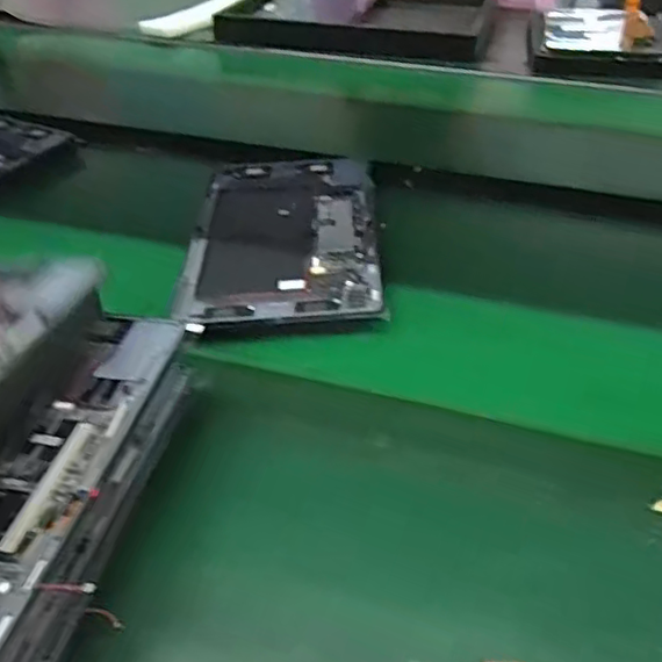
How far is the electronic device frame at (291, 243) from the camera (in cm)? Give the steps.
Opposite edges: (175, 288), (385, 289)
Real span: about 19.1 cm
Apparent span = sqrt((385 - 175)^2 + (289 - 288)^2) = 210 px
Focal length: about 680 px
Depth = focal length * real span / apparent span = 680 * 19.1 / 210 = 61.8 cm
